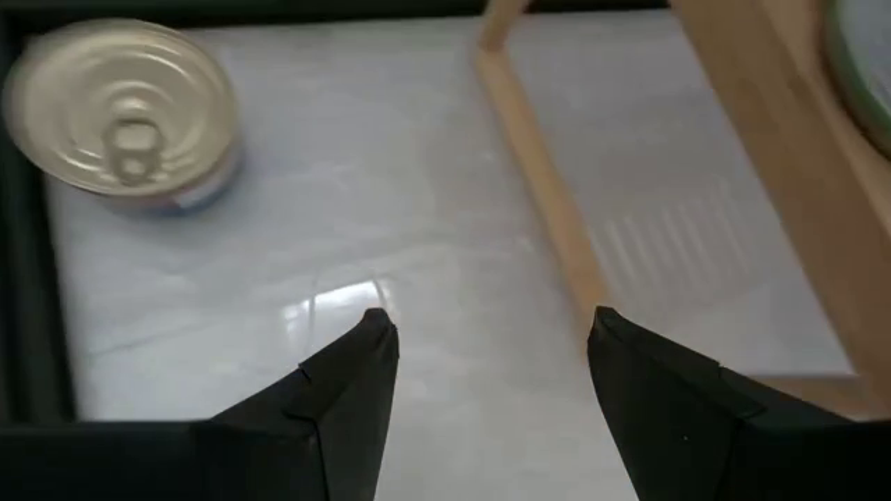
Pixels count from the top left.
Operator: Up-down offset from the TCP line to the silver can, per the wrist camera? Round it.
Robot: 5 cm up
Operator: I'm aiming for the silver can: left or right from here?
Robot: left
Operator: Robot self-check: advance 5.9 cm in gripper direction; still short of the silver can?
Robot: yes
